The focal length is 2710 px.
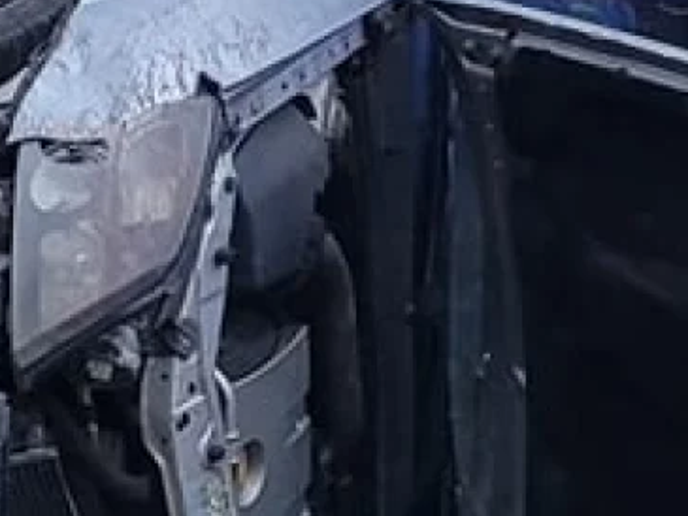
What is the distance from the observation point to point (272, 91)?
11.9 feet

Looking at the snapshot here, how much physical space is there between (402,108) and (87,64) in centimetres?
70

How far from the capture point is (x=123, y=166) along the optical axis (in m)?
3.33

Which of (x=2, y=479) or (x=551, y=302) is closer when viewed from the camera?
(x=2, y=479)

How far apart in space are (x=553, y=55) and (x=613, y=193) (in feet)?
1.20

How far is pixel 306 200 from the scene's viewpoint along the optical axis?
3.77 meters

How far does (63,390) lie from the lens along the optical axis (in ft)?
10.8

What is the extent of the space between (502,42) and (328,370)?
0.54 meters

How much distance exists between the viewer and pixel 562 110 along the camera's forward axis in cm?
406

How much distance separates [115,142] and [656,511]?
4.40ft

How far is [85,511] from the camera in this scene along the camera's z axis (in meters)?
3.34

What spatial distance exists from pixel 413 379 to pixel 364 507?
0.21 meters

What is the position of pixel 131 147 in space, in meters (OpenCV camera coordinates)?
(-0.26, -0.14, 3.35)

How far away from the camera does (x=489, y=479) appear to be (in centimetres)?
423

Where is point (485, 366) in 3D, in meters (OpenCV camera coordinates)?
(0.22, 0.17, 4.21)

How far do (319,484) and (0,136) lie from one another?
876 millimetres

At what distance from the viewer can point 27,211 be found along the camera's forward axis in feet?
10.8

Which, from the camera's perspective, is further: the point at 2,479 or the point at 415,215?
the point at 415,215

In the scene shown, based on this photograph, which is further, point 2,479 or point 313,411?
point 313,411

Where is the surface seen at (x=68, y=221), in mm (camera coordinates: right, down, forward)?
(-333, -45, 3276)

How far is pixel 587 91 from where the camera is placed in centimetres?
399
